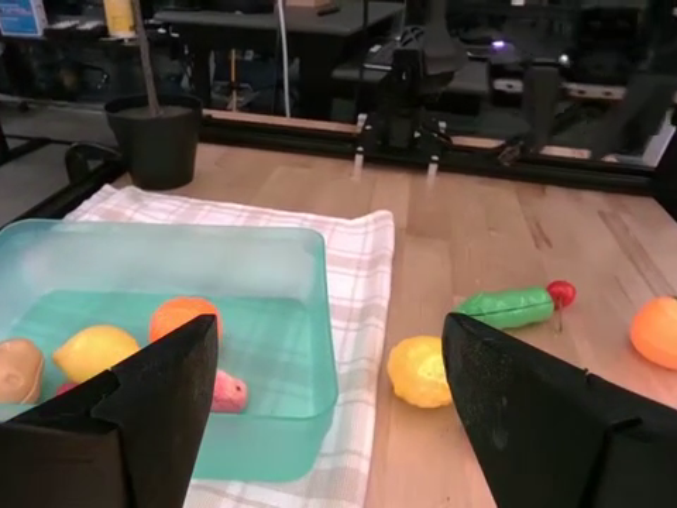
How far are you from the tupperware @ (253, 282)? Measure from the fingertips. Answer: 29.2 centimeters
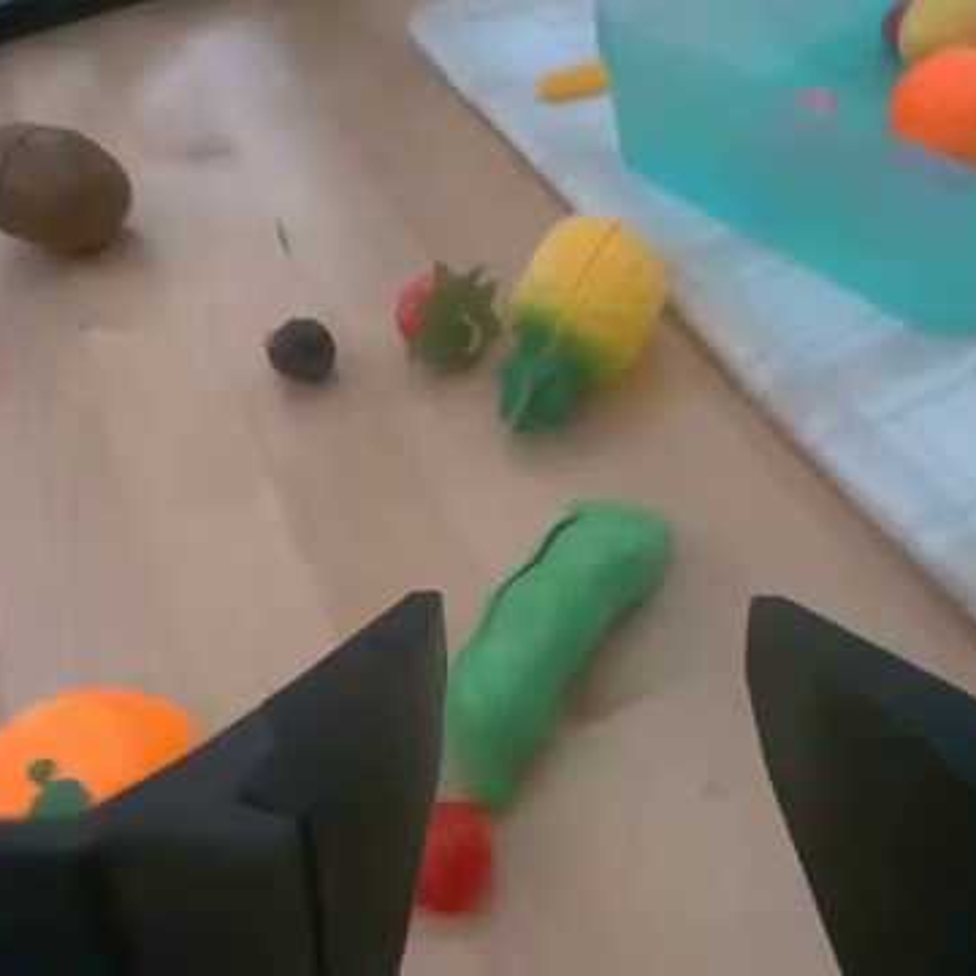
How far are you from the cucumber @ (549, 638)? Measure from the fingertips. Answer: 11.2 centimeters
